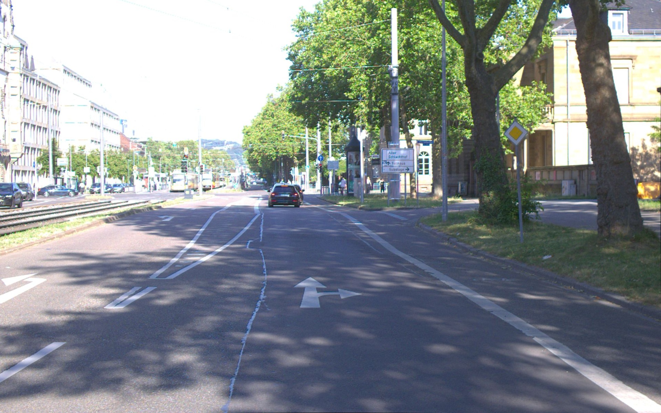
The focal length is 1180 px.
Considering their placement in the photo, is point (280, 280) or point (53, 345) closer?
point (53, 345)

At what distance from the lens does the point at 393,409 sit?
8.15 metres

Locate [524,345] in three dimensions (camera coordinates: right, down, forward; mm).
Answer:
(1937, 1403, 11625)

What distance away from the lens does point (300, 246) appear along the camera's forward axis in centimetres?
2880

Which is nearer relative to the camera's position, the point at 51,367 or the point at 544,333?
the point at 51,367

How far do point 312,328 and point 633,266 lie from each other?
8532 mm

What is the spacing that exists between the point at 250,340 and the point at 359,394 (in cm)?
302

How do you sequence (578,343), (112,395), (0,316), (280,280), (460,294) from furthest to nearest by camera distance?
(280,280), (460,294), (0,316), (578,343), (112,395)

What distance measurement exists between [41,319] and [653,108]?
6187cm

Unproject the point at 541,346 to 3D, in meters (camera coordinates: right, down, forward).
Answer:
(2.09, 1.40, 11.54)

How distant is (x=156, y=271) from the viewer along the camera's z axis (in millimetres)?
19940

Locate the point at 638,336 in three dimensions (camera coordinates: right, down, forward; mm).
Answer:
(3297, 1419, 12540)

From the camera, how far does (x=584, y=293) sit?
58.9 ft

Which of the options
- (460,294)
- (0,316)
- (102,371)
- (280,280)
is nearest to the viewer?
(102,371)

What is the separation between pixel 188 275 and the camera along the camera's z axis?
759 inches

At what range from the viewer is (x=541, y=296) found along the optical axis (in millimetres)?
17145

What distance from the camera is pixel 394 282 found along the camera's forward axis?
18818mm

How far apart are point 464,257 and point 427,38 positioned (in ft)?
127

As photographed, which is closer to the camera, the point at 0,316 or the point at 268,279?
the point at 0,316

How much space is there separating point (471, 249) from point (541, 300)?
13.3m

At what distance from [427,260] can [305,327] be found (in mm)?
12496

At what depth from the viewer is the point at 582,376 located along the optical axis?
32.0 ft

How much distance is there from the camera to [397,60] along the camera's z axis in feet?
227
